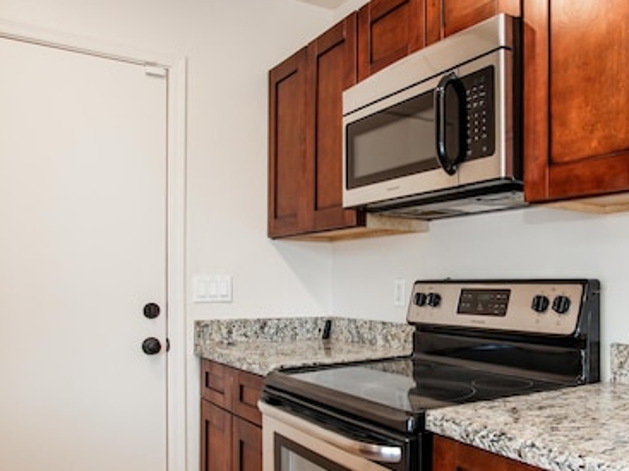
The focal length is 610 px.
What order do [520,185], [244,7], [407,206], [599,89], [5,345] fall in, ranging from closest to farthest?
1. [599,89]
2. [520,185]
3. [407,206]
4. [5,345]
5. [244,7]

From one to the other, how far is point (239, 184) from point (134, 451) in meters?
1.18

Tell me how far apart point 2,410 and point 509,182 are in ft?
6.42

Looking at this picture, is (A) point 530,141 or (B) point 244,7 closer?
(A) point 530,141

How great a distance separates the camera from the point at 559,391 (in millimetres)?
1418

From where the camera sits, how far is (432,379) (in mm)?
1688

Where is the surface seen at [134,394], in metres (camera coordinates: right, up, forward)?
(-0.70, -0.64, 2.53)

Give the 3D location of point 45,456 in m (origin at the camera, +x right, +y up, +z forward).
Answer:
(-0.97, -0.82, 2.38)

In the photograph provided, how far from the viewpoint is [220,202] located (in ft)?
9.01

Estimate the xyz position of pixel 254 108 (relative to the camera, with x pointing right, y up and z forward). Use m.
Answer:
(-0.25, 0.56, 2.85)

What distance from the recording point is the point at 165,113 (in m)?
2.67

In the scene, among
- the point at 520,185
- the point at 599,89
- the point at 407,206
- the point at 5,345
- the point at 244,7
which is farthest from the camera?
the point at 244,7

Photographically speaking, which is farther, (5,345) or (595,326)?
(5,345)

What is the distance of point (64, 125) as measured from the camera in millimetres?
2500

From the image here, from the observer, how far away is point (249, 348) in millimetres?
2469

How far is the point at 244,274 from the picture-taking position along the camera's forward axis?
277 cm

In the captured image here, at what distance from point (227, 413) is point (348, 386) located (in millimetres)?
844

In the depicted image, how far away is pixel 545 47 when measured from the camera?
1.37 meters

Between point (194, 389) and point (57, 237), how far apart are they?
2.60 feet

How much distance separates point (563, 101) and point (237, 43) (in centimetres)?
183

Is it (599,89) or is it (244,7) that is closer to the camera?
(599,89)

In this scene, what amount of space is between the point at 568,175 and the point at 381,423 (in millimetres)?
688

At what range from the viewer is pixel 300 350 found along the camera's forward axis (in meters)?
2.37
